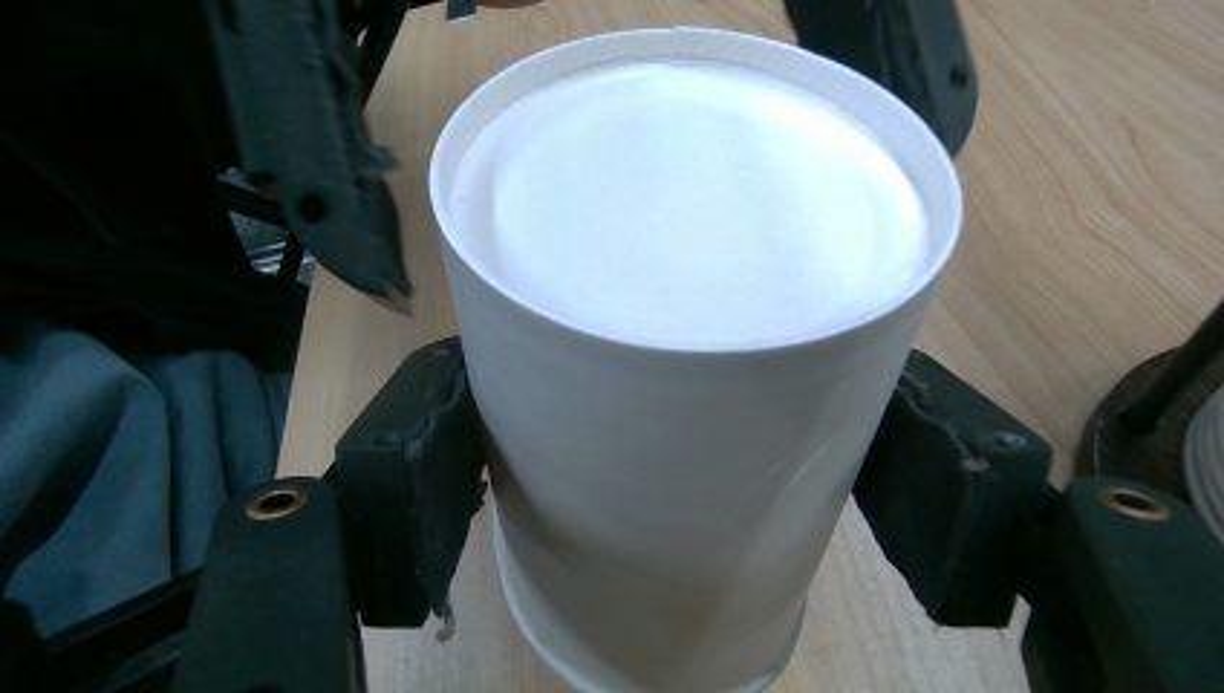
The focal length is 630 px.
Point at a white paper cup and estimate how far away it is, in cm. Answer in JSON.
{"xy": [694, 192], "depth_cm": 6.5}
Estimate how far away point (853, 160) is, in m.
0.065
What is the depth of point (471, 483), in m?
0.083
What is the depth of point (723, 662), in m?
0.092
